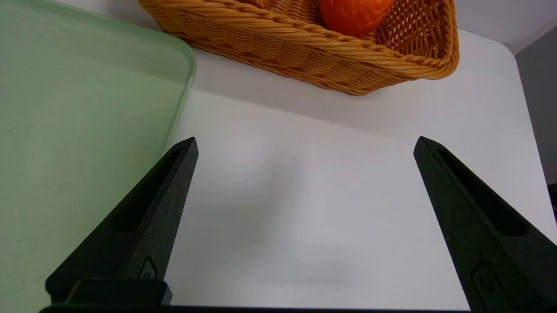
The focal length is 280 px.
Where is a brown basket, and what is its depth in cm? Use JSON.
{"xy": [275, 38], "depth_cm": 21.3}
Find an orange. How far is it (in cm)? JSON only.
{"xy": [353, 16], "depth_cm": 27.3}
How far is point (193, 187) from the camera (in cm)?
22.8
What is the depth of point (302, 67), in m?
0.268
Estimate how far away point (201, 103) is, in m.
0.258
